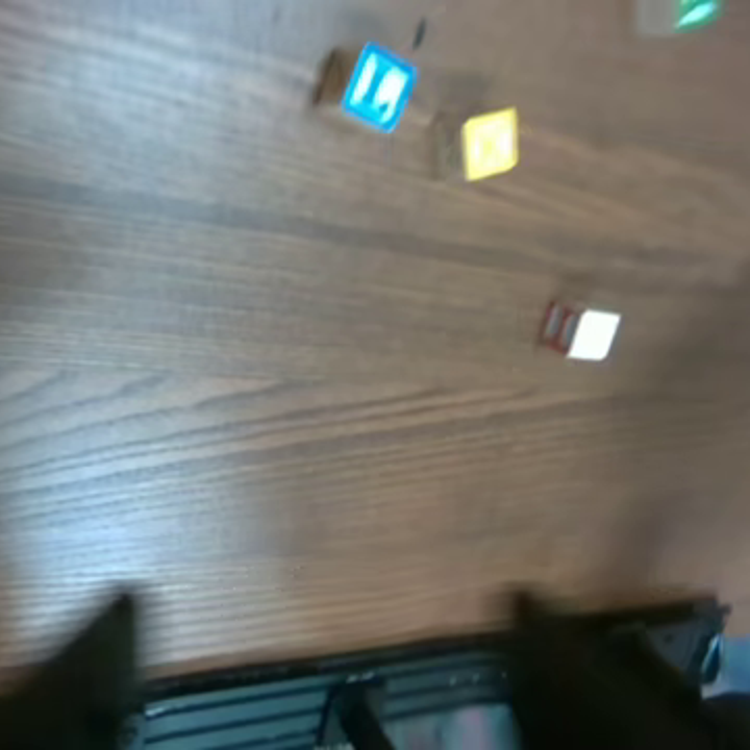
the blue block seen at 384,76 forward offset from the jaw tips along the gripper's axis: 0.27 m.
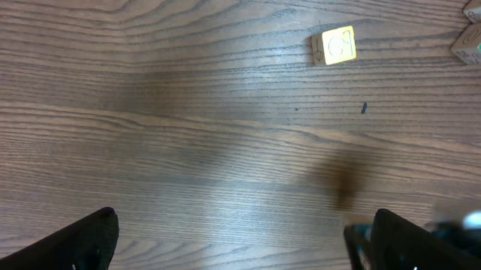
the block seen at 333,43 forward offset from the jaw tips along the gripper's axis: 0.17 m.
